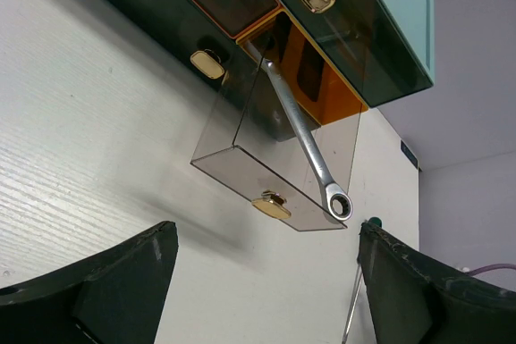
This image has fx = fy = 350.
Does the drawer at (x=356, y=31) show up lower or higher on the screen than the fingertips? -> Higher
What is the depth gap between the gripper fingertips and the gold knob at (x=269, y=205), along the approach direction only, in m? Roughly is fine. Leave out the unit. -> 0.11
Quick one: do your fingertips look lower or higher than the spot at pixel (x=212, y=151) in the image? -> Lower
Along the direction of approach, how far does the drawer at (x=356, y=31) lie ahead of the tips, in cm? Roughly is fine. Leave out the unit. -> 25
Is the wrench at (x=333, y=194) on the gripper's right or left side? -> right
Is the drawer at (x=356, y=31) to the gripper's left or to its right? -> right
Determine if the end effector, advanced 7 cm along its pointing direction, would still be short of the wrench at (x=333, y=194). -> Yes
